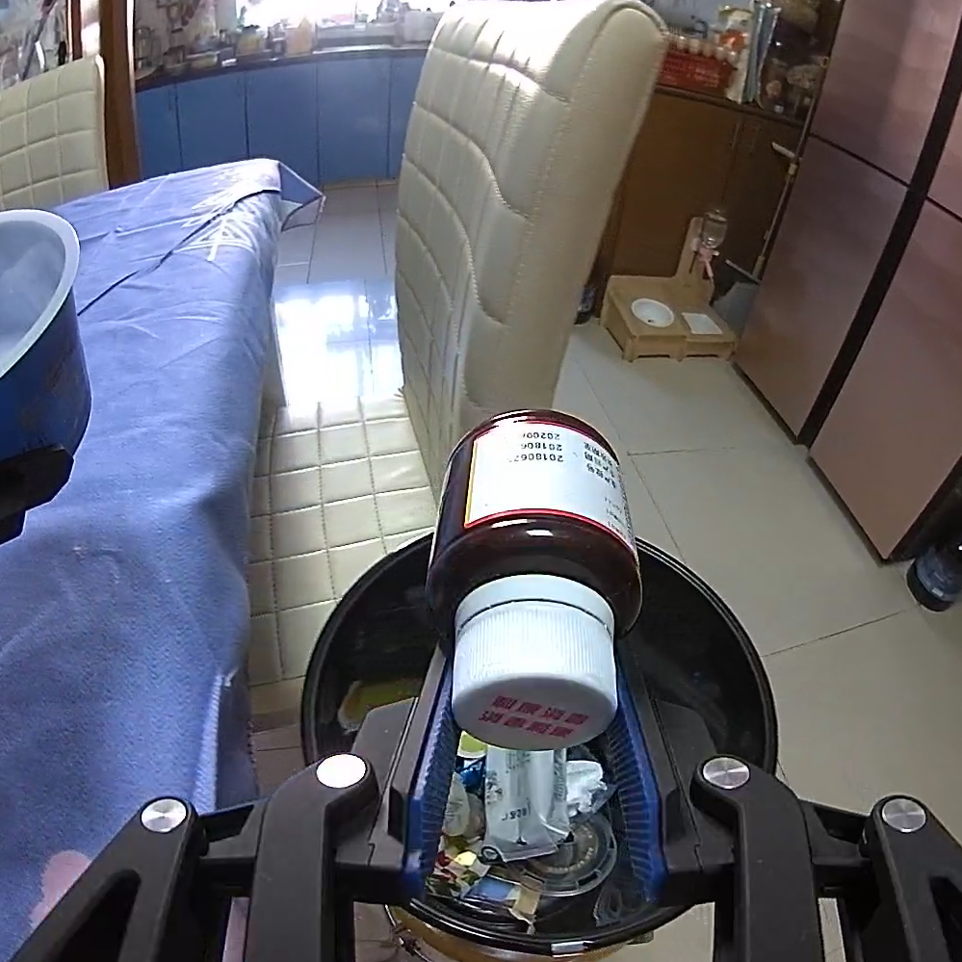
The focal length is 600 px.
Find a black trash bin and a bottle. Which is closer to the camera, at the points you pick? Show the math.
Black trash bin: pixel (691, 648), depth ≈ 31.5 cm
Bottle: pixel (532, 569), depth ≈ 10.7 cm
Compare the depths: 10.7 < 31.5
Closer to the camera: bottle
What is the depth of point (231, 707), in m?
0.193
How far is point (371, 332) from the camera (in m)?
1.750
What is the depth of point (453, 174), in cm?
42.1
